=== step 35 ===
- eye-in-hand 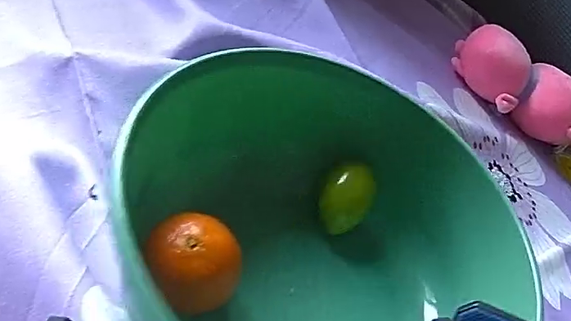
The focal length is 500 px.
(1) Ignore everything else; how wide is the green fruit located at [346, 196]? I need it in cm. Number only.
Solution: 3
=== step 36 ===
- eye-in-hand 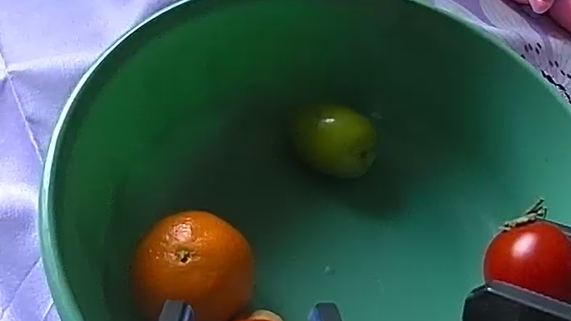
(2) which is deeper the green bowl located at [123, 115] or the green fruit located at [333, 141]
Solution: green fruit
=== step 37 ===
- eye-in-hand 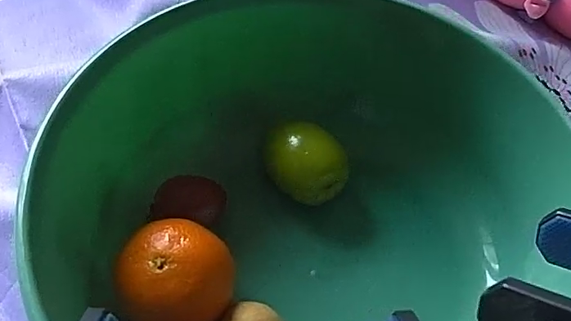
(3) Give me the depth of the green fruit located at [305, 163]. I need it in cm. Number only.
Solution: 22
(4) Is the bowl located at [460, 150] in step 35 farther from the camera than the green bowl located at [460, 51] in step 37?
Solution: Yes
